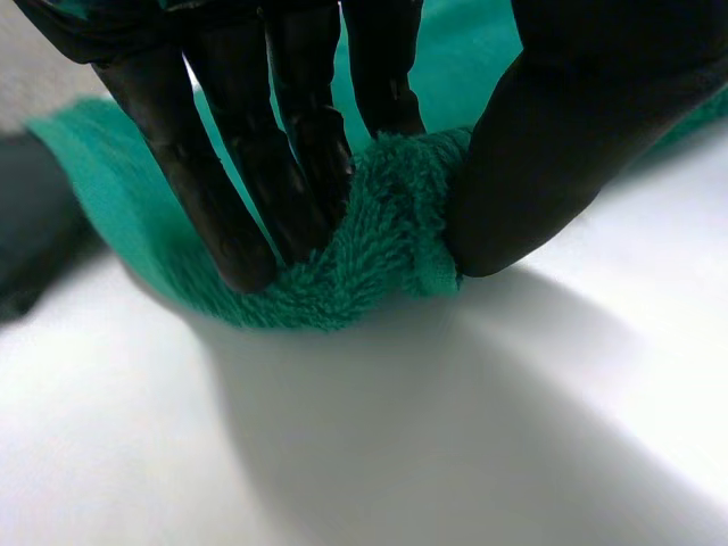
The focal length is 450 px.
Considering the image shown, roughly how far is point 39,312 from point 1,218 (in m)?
0.045

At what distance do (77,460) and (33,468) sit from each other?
0.014 metres

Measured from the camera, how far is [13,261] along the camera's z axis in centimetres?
18.2

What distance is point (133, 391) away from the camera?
0.466 ft

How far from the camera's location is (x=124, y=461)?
126mm

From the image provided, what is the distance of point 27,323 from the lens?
6.87 inches

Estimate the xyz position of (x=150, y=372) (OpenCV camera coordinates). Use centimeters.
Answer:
(-7.1, 3.2, 14.7)

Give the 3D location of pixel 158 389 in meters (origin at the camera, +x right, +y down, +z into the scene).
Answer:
(-0.066, 0.036, 0.142)

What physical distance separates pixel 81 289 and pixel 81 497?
0.094 meters

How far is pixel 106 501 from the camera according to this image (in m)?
0.118

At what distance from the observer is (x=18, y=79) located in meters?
0.567

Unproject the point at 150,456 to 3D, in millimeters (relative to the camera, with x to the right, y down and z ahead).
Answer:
(-61, 51, 126)

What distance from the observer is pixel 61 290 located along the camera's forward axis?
183 millimetres

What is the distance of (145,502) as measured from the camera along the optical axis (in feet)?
0.386

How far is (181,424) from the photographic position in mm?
133
